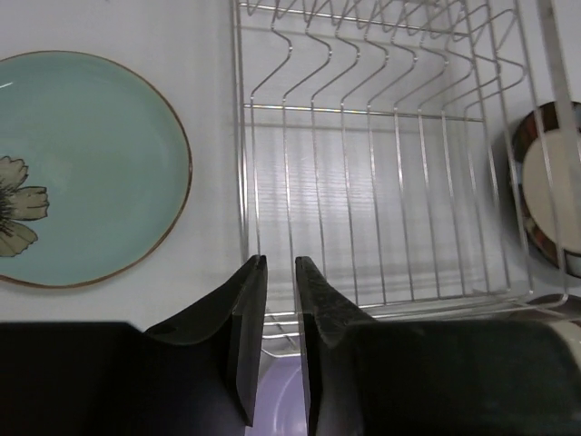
Report the distance the pale green round plate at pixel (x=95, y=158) lies ahead of the fingertips along the gripper's heading. Report lengths in inches. Use a full sentence. The fingertips would come level with the pale green round plate after a forward move of 6.2 inches.
Lateral offset, tool tip to the pale green round plate? Report lengths in inches. Use a full sentence. The horizontal offset in the image from the tool tip to the pale green round plate is 6.5 inches to the left.
How far does the arm still need to advance before the fingertips are even with the flower? Report lengths in inches. Use a full sentence. Moving straight along its axis, the tool tip reaches the level of the flower after 4.5 inches.
The flower, left or right of the fingertips, and how much? Report lengths in inches. Use a full sentence. The horizontal offset in the image from the tool tip to the flower is 8.6 inches to the left.
Tool tip moves 4 inches along its heading. Still short of the dish rack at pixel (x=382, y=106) afterwards? Reply YES or NO. YES.
The dish rack sideways from the fingers: how far? Report lengths in inches. Use a full sentence. The off-center distance of the dish rack from the gripper centerline is 4.2 inches to the right.
